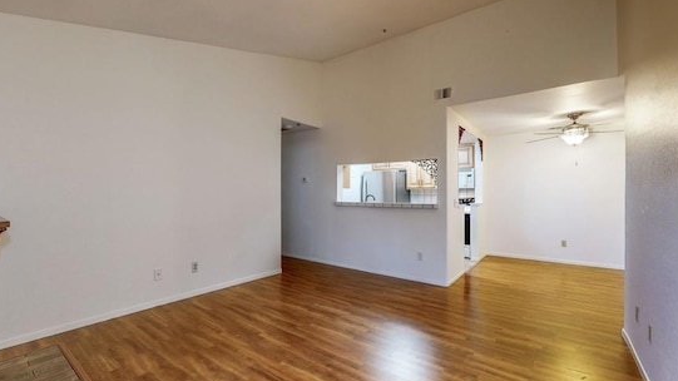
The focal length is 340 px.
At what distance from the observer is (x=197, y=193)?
3974 millimetres

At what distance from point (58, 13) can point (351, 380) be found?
3.82 m

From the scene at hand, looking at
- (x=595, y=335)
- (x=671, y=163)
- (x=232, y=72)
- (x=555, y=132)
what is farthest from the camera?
(x=555, y=132)

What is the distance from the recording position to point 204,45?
4.03m

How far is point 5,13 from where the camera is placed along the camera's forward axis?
2755mm

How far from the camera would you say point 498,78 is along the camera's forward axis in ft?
12.3

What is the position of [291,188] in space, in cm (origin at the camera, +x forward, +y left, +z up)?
(611, 87, 3)

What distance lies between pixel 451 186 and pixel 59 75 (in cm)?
430

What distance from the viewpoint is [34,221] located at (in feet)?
9.46

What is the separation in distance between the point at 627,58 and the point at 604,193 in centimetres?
326

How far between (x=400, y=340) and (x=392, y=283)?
164 centimetres

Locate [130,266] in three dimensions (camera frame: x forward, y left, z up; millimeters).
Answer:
(3446, 2154, -784)

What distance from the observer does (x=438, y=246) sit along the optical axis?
4.33 metres

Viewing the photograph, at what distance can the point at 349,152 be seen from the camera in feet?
17.1

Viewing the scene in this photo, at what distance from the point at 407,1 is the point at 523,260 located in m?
4.61

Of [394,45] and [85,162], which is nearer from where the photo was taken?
[85,162]

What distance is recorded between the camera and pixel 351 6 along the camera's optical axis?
3568mm

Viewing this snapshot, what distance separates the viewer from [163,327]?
10.0 ft

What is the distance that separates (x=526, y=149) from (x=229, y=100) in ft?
16.3

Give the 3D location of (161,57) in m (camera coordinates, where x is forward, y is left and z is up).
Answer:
(3.67, 1.95, 1.46)

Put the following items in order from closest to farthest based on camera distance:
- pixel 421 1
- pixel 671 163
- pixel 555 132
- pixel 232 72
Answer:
pixel 671 163 → pixel 421 1 → pixel 232 72 → pixel 555 132

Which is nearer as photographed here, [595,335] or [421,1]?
[595,335]

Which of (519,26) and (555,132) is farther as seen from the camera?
(555,132)
